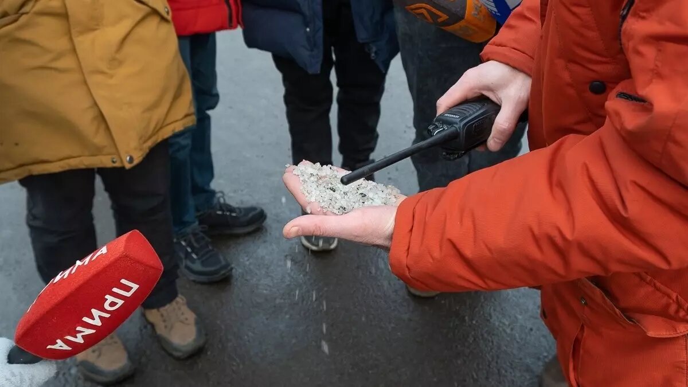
From the image, the width of the red microphone cube at column 90, row 298 is estimated at 0.087m.
Straight-line distance, the jacket cuff at column 403, row 242 to the pile of salt granules at column 339, row 192: 0.230m.
Along its longest axis, the red microphone cube at column 90, row 298 measures 0.185m.
Along its longest axis, the pile of salt granules at column 339, row 192 measures 0.146m.
